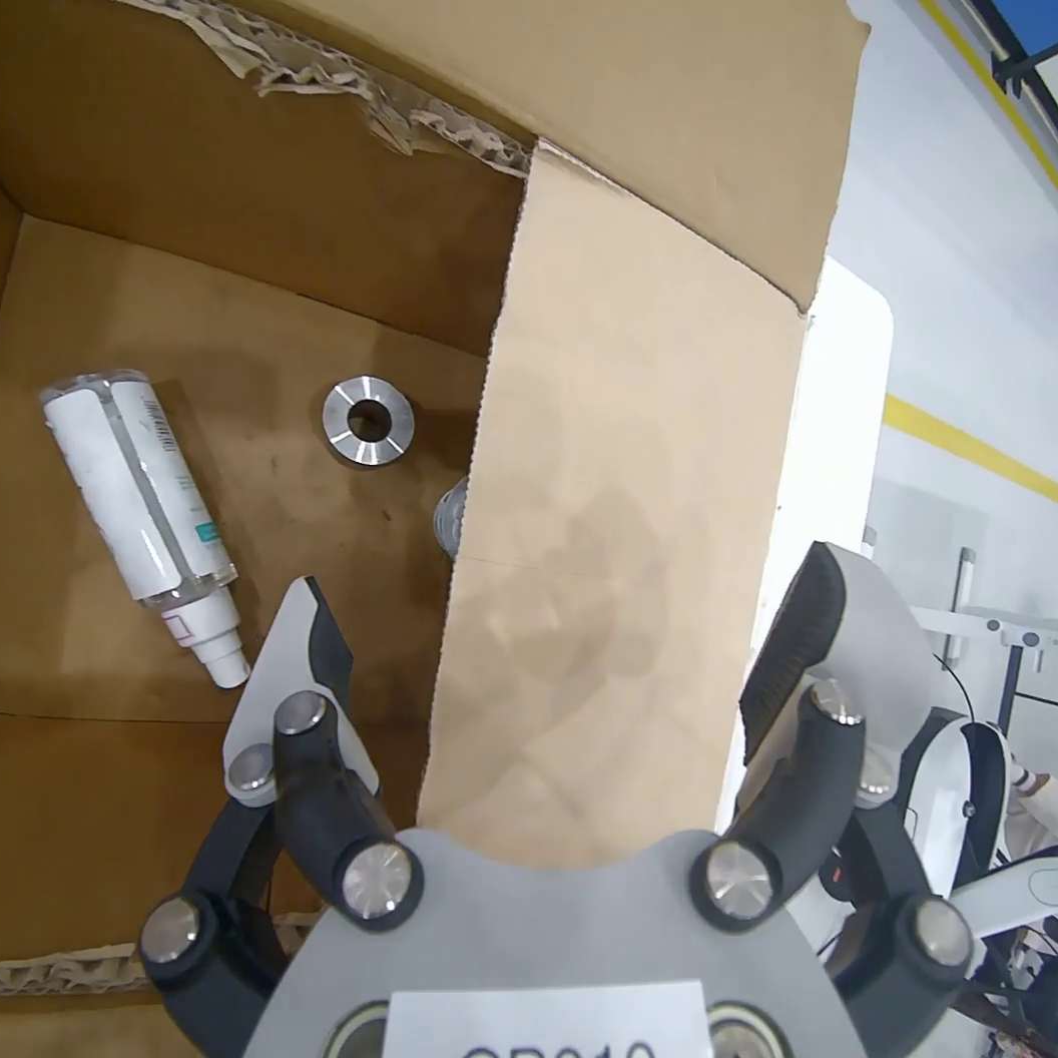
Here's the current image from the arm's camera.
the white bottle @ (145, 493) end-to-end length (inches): 5.8
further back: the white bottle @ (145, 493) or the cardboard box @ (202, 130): white bottle
